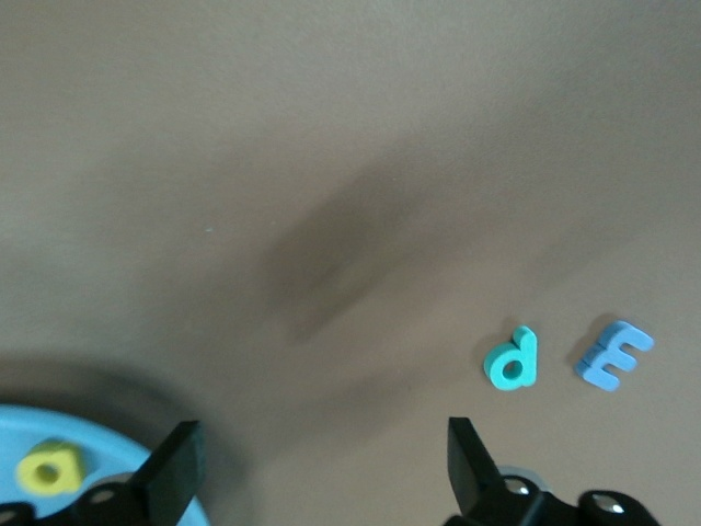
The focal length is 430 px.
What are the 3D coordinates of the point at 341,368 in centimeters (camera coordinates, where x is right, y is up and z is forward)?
(-0.6, -5.0, 20.9)

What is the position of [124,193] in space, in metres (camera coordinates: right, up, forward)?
(-0.092, 0.030, 0.168)

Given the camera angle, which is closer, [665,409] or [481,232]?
[481,232]

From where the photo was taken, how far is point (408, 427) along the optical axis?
0.743 ft

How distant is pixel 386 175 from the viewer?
0.583ft

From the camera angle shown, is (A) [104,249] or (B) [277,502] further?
(B) [277,502]

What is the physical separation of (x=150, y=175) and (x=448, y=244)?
12.8 cm

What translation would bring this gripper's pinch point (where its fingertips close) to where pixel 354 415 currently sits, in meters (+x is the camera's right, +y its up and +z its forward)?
(0.011, -0.014, 0.055)

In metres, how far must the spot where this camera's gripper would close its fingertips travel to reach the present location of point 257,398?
0.058

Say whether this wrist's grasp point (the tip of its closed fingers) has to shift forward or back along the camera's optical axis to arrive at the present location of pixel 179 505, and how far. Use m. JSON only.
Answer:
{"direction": "back", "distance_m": 0.034}

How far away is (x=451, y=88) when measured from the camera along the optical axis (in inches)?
6.63

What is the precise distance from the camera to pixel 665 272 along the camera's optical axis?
21.0 centimetres

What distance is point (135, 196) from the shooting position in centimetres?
16.9

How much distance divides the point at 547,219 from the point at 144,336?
0.191 metres

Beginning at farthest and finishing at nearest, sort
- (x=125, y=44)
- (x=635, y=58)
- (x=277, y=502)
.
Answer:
(x=277, y=502)
(x=635, y=58)
(x=125, y=44)

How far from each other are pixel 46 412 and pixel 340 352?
0.428 feet

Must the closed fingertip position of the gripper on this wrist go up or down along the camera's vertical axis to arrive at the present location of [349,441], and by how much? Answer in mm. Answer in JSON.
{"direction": "down", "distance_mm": 30}

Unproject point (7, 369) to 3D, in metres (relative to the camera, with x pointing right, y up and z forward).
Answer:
(-0.155, -0.046, 0.188)

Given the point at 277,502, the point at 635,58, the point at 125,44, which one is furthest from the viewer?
the point at 277,502

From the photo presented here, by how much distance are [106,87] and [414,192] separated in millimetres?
124

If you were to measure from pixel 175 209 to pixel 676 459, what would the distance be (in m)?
0.318

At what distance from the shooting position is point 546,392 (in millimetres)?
229

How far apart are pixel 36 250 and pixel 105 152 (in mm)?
51

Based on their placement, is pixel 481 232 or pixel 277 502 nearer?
pixel 481 232

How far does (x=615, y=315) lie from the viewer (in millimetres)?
216

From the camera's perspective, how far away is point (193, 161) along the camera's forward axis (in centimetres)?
16.7

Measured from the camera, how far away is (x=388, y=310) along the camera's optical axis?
200 mm
